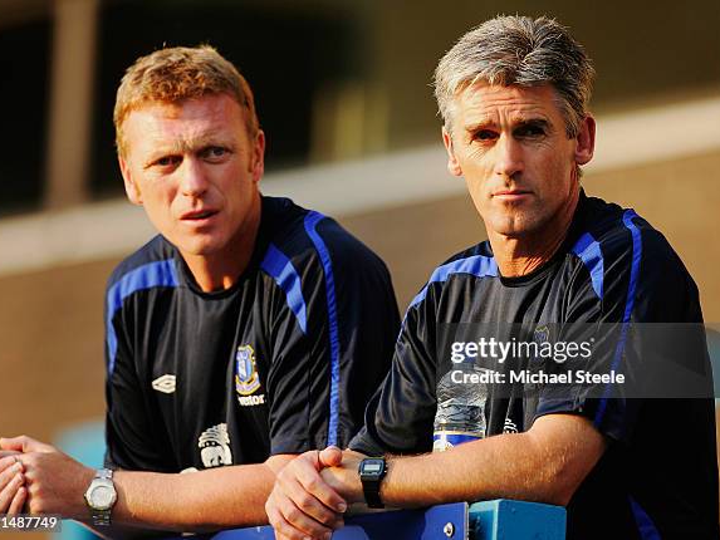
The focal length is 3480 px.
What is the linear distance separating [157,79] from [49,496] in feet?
5.31

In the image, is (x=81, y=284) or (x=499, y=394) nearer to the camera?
(x=499, y=394)

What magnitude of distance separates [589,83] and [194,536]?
4.86 ft

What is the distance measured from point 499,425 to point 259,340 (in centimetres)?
162

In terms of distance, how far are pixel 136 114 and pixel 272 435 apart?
1.15 metres

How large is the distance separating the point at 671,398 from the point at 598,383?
0.29 m

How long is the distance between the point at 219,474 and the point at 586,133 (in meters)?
1.23

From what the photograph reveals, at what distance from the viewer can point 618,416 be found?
7.37 meters

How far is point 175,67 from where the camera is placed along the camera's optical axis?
979cm

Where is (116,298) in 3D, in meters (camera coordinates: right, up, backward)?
(-0.71, -0.08, -10.11)

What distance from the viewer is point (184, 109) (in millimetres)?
9649

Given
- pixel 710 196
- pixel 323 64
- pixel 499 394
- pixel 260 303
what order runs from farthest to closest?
pixel 323 64
pixel 710 196
pixel 260 303
pixel 499 394

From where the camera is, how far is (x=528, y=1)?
2015 cm

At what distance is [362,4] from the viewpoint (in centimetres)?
2263

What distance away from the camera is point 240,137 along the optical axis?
9.77 m

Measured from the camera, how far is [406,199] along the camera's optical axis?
2095cm

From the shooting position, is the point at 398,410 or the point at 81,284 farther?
the point at 81,284

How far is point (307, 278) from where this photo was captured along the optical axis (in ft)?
30.8

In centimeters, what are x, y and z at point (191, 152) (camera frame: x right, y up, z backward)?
(-46, 32, -956)

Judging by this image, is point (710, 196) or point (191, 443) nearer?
point (191, 443)

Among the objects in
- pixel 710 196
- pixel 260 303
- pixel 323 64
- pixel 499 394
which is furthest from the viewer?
pixel 323 64

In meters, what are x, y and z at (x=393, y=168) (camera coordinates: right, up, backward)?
(0.21, 0.62, -21.37)

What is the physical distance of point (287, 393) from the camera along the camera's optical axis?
9.20 m
